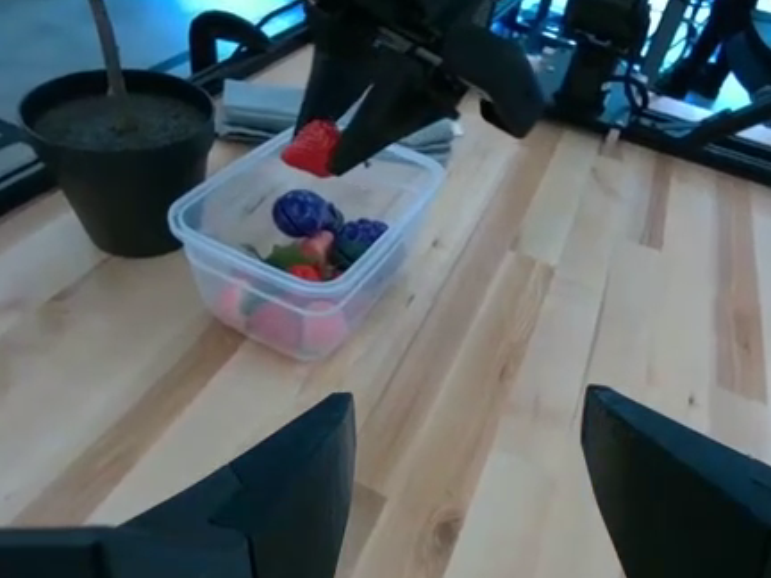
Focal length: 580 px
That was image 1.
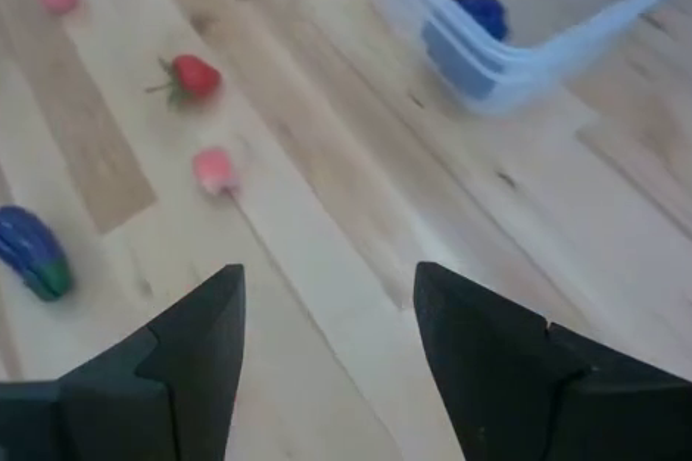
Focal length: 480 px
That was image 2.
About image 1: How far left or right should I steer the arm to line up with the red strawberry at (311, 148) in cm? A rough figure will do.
7 cm to the left
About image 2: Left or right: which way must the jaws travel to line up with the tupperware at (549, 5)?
right
